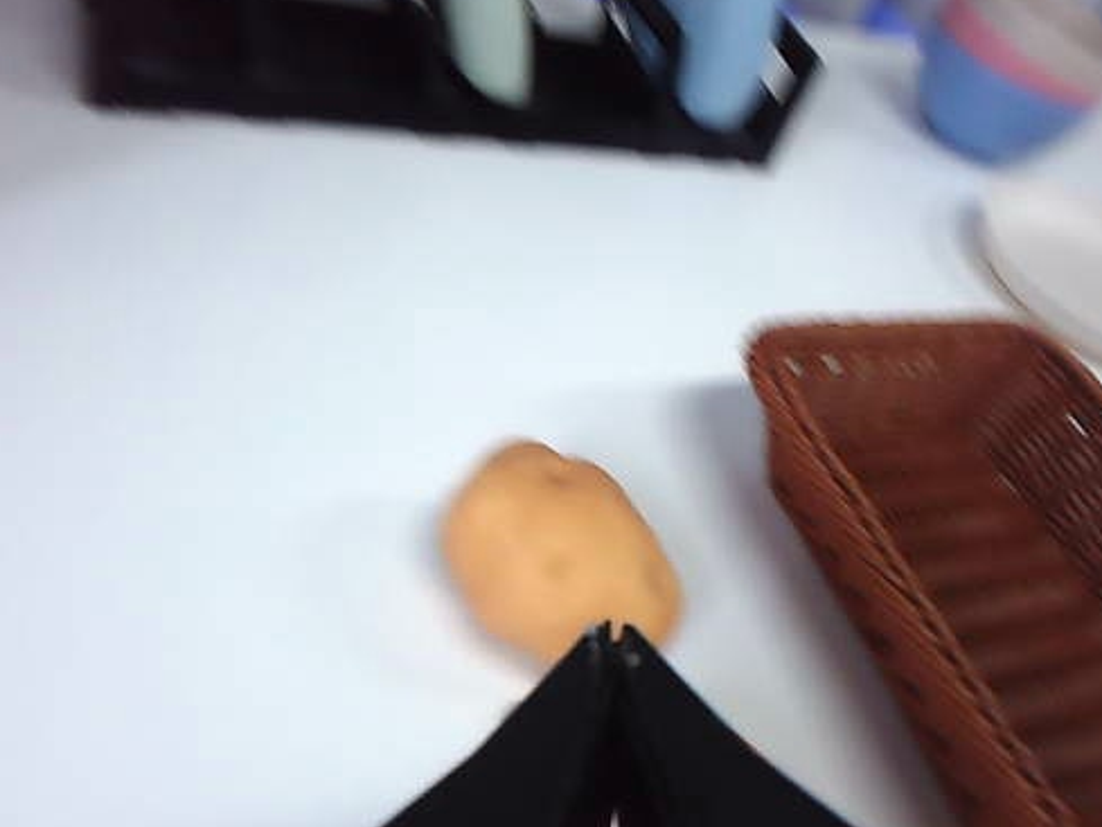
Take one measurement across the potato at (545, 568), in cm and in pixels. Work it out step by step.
Physical size: about 6.5 cm
Endpoints: (471, 618), (634, 509)
Apparent size = sqrt((634 - 471)^2 + (618 - 509)^2) = 196 px
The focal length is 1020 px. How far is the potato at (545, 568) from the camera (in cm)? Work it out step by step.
Depth = focal length * physical size / apparent size = 1020 * 6.5 / 196 = 33.8 cm
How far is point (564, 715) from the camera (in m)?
0.10
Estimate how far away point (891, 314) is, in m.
0.60
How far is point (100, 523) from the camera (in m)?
0.34
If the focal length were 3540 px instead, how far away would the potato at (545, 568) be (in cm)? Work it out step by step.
Depth = focal length * physical size / apparent size = 3540 * 6.5 / 196 = 117.4 cm
